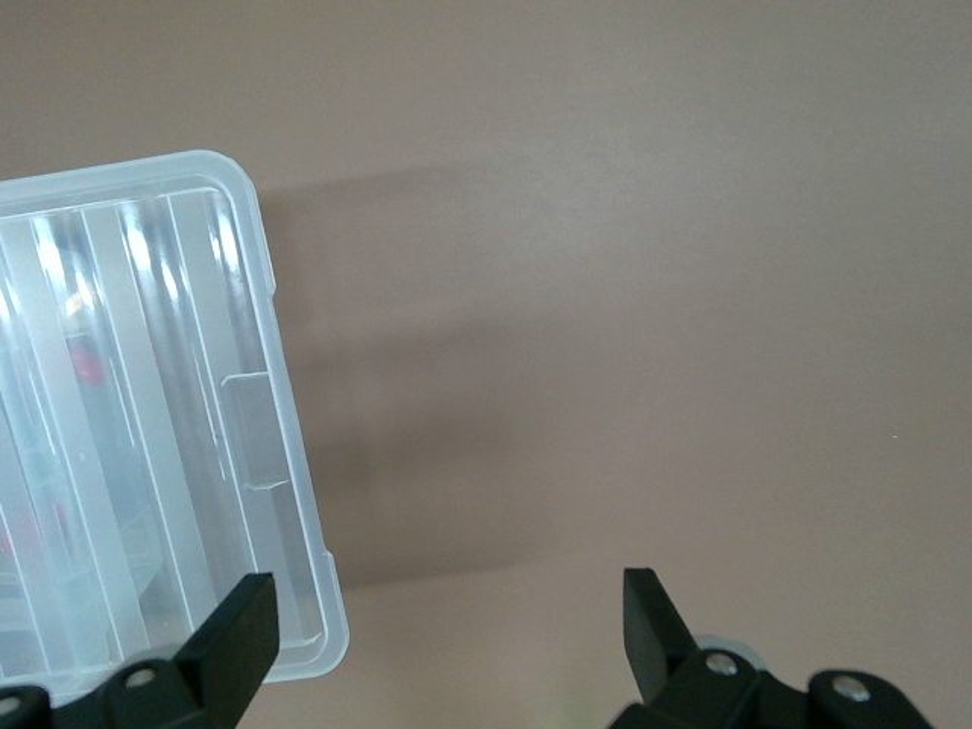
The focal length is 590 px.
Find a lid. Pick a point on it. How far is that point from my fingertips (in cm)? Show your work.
Where the fingertips would meet: at (451, 580), depth: about 16.4 cm
Lid: at (137, 441), depth: about 43.2 cm
Ahead = object depth - fingertip depth = 43.2 - 16.4 = 26.8 cm
Right of the fingertips: about -25.0 cm
Down from the fingertips: about -0.5 cm
Distance = sqrt(ahead^2 + right^2 + down^2) = sqrt(26.8^2 + (-25.0)^2 + (-0.5)^2) = 36.7 cm
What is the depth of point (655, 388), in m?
0.59
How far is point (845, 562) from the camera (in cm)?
62.4
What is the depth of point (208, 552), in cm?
44.3
